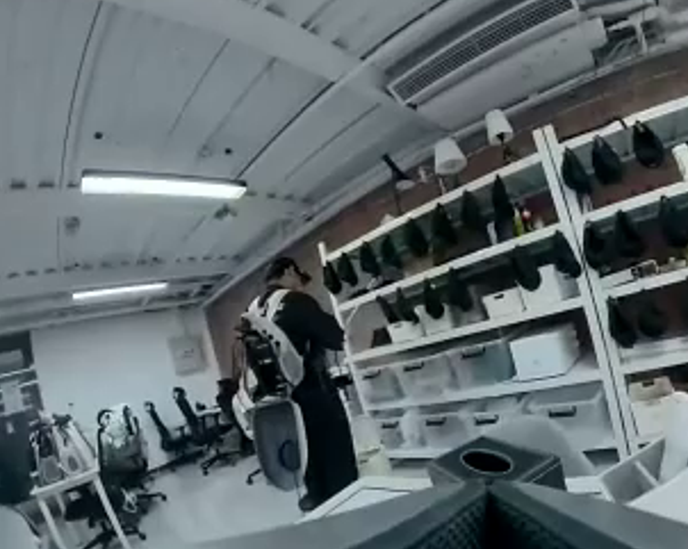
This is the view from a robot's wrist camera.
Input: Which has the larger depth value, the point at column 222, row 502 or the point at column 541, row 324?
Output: point at column 222, row 502
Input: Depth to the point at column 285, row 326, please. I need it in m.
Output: 1.86
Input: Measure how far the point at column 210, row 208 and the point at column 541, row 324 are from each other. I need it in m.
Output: 3.64
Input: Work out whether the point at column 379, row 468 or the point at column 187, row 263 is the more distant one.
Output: point at column 187, row 263
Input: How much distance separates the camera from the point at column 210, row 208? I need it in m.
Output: 4.11
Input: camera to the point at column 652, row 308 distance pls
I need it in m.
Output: 1.20
